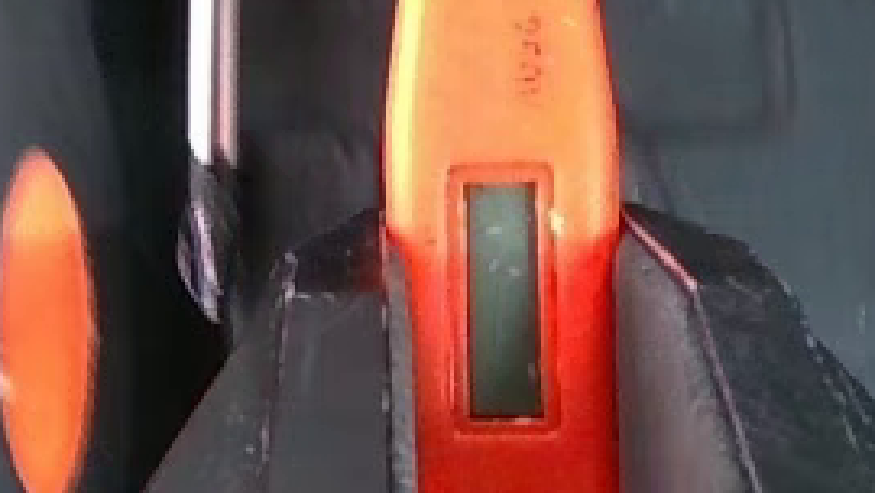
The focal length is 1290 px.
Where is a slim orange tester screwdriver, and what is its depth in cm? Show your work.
Pixel: (503, 167)
Opposite edges: (385, 168), (615, 163)
Size in pixels = √((615 - 385)² + (168 - 163)²) = 230 px
Actual size ≈ 1.6 cm
Distance from the camera = focal length · actual size / size in pixels = 1290 · 1.6 / 230 = 9.0 cm
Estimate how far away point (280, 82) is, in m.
0.13
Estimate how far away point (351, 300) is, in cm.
8.4
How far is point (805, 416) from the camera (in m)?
0.07
